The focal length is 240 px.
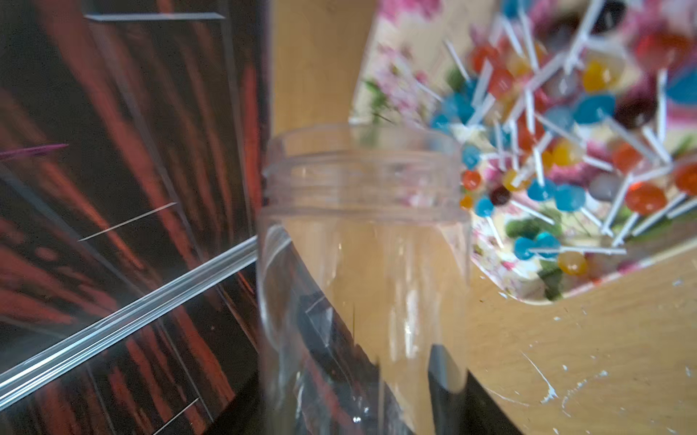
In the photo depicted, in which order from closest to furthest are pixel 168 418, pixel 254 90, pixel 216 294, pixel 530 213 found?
pixel 530 213 < pixel 254 90 < pixel 168 418 < pixel 216 294

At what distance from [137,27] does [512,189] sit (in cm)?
32.7

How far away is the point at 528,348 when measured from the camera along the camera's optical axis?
21.3cm

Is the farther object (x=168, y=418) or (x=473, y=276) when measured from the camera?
(x=168, y=418)

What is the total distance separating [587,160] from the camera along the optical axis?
13.0cm

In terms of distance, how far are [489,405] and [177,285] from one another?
58.4cm

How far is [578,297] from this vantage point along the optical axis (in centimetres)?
16.7

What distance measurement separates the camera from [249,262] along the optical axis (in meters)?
0.604

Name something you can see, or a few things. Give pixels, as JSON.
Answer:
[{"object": "empty clear jar", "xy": [362, 233]}]

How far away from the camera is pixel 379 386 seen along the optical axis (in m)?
0.063

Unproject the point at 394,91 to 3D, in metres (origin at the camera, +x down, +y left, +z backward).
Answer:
(-0.093, -0.028, -0.188)

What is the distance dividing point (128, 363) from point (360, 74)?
61.2 centimetres

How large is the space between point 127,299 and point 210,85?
0.373 metres

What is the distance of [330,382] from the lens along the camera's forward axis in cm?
6.4

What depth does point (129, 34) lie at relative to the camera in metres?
0.210

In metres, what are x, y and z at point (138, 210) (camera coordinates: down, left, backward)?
(-0.013, 0.287, -0.319)

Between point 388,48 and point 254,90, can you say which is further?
point 254,90

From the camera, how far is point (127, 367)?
0.447 meters
